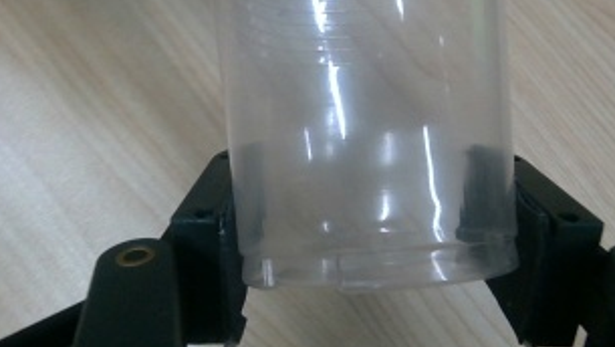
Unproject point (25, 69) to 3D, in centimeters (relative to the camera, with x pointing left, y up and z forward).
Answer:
(10.0, 3.7, 15.6)

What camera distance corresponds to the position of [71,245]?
151 mm

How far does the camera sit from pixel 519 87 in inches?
7.19

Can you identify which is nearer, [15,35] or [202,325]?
[202,325]

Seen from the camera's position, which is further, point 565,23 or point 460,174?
point 565,23

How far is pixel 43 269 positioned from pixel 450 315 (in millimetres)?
146

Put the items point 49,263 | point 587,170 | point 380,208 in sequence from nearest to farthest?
point 380,208 → point 49,263 → point 587,170

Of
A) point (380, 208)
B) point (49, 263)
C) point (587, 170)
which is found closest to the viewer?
point (380, 208)

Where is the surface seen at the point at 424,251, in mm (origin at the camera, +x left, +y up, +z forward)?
(-20, -13, 73)

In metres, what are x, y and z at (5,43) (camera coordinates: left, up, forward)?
(0.107, 0.046, 0.156)

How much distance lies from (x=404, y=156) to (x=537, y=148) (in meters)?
0.131

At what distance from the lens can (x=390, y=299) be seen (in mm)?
164

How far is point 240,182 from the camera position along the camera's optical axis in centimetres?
7.9

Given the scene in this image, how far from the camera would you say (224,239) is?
0.074 metres

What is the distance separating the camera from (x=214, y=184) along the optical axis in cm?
8.4

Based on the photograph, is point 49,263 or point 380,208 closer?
point 380,208

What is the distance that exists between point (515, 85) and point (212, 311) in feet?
0.529

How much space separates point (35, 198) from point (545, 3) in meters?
0.220

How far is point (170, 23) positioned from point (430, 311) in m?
0.147

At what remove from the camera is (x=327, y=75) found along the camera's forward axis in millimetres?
77

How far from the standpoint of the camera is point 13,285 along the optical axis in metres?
0.148

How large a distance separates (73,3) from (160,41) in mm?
34

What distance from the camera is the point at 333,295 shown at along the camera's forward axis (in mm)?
162
